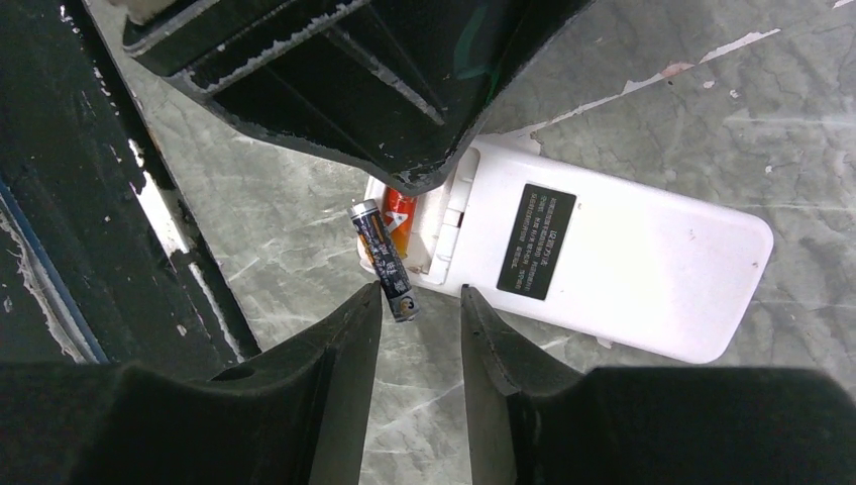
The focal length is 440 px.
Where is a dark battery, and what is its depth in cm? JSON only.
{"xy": [366, 219], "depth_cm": 14.2}
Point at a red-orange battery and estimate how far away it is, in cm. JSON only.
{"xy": [402, 211], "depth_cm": 15.1}
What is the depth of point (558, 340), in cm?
17.1
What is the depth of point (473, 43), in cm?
8.4
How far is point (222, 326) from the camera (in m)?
0.184
